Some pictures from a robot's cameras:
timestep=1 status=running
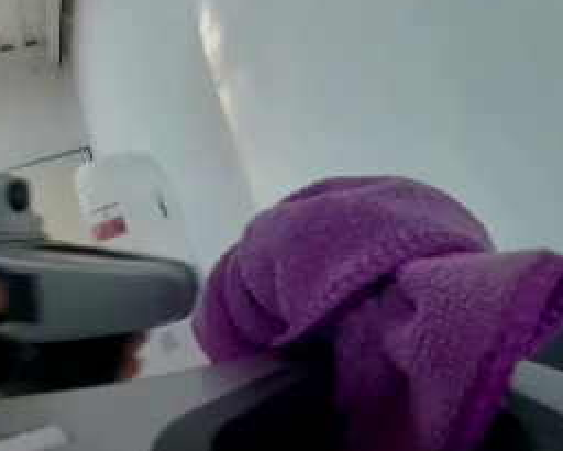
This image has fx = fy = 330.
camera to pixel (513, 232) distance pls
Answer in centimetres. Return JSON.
{"value_cm": 25.3}
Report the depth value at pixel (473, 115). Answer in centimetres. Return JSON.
{"value_cm": 24.6}
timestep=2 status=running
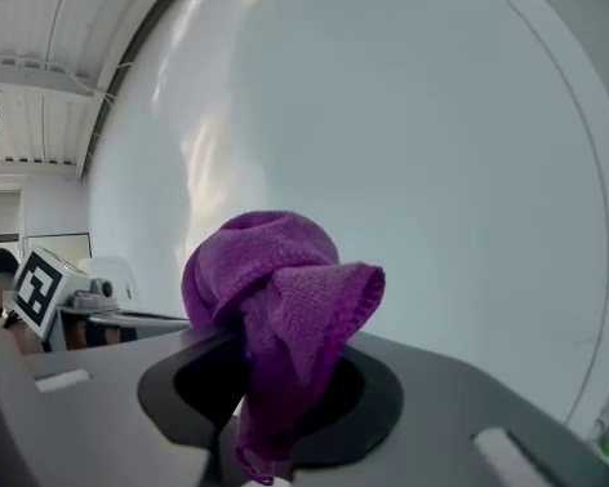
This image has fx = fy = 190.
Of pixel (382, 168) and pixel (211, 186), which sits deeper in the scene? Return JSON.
{"value": "pixel (211, 186)"}
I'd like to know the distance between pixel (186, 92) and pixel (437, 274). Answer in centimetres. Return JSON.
{"value_cm": 74.6}
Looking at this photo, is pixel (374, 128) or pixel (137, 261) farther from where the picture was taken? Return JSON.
{"value": "pixel (137, 261)"}
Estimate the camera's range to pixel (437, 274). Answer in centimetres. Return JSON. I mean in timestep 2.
{"value_cm": 23.5}
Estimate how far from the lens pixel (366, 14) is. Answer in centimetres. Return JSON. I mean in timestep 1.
{"value_cm": 29.8}
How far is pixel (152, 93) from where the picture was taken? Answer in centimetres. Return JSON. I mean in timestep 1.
{"value_cm": 92.2}
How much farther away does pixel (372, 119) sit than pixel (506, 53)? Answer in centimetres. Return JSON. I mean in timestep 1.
{"value_cm": 14.3}
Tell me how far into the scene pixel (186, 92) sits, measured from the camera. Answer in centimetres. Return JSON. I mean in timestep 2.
{"value_cm": 42.2}
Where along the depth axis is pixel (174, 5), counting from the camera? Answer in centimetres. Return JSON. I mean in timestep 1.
{"value_cm": 65.7}
